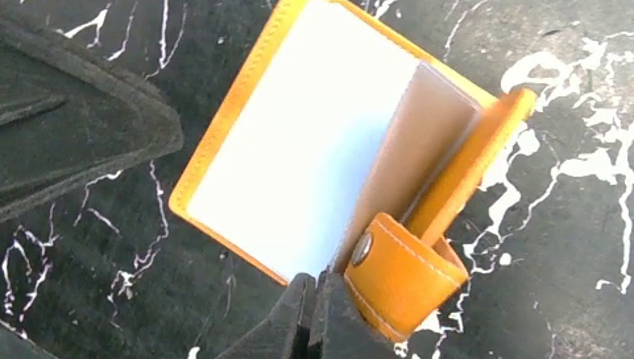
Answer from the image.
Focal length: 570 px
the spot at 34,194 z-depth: 6.0 in.
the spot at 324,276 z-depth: 5.5 in.
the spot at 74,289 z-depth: 10.1 in.
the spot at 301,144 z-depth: 8.3 in.
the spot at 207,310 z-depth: 9.5 in.
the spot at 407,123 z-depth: 5.7 in.
